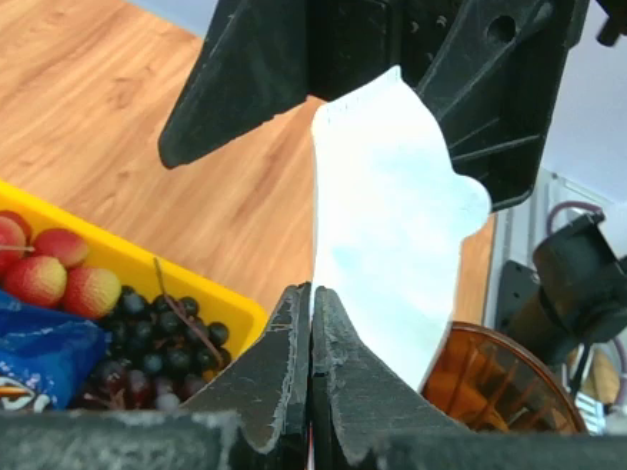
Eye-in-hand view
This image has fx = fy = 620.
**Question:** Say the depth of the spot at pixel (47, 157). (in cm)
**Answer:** 55.6 centimeters.

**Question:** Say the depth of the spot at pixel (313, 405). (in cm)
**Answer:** 8.4 centimeters.

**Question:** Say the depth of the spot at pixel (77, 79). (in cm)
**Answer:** 63.7 centimeters.

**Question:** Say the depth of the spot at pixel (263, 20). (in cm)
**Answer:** 23.2 centimeters.

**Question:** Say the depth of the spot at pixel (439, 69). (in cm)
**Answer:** 17.4 centimeters.

